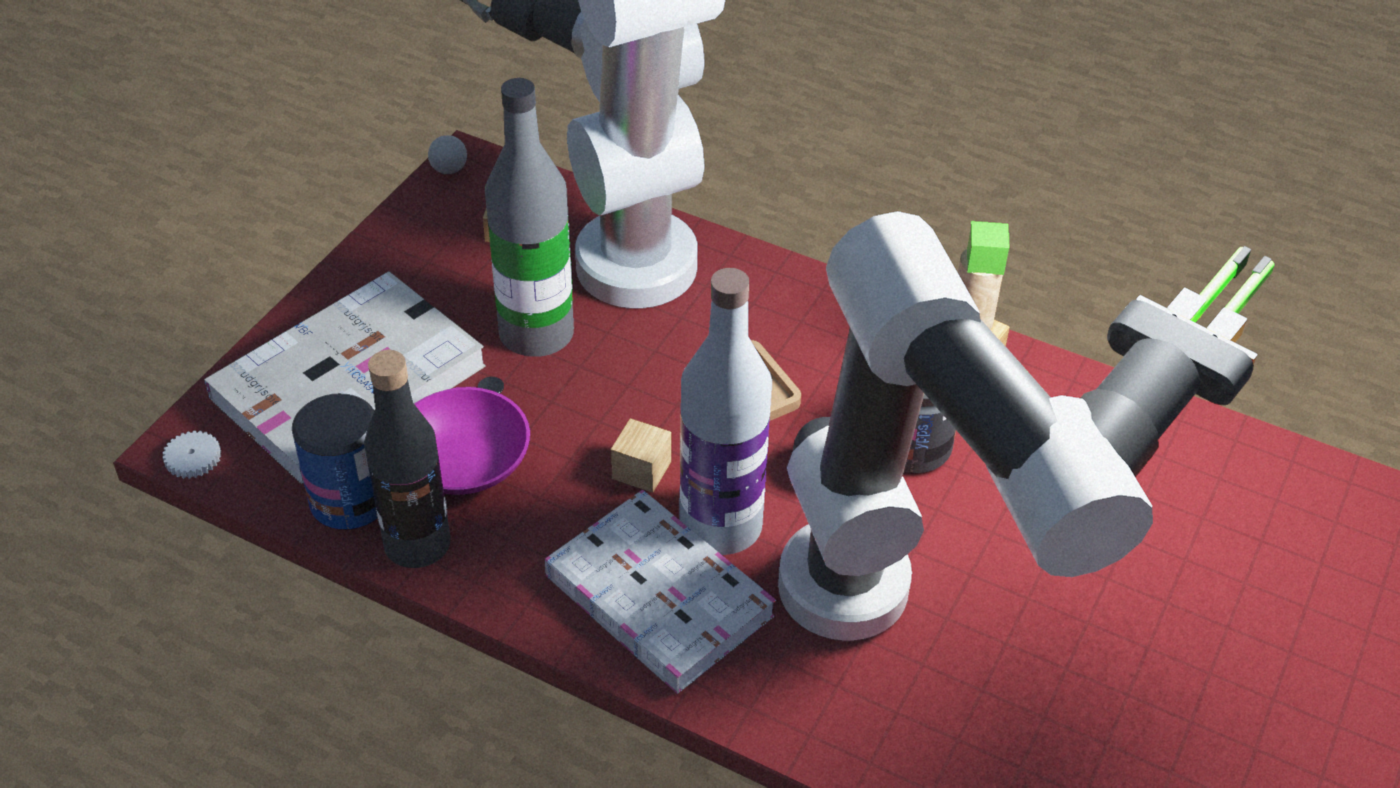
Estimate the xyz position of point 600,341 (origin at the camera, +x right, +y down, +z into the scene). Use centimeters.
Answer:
(-10.1, -5.3, 171.4)

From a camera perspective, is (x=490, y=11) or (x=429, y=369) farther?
(x=490, y=11)

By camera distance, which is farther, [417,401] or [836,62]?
[836,62]

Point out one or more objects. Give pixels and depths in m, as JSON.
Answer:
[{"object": "bottle", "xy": [404, 468], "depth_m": 1.416}, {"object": "gear", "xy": [191, 454], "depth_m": 1.590}]

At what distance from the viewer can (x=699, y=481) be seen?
1464mm

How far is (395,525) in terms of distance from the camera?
147.2cm

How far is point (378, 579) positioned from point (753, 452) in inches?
14.00

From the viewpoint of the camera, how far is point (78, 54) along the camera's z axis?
3.496 metres

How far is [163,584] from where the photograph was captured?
2.571 metres

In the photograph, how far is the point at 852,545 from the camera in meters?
1.377

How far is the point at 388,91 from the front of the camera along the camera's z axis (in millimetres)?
3426

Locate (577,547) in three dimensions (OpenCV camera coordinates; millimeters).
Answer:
(-108, 136, 1502)

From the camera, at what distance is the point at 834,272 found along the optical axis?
1.262m

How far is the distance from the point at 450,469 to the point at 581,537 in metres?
0.161

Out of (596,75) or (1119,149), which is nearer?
(596,75)

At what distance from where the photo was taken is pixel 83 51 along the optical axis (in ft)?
11.494

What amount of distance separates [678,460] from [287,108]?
2.049 meters

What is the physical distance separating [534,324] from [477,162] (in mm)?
321
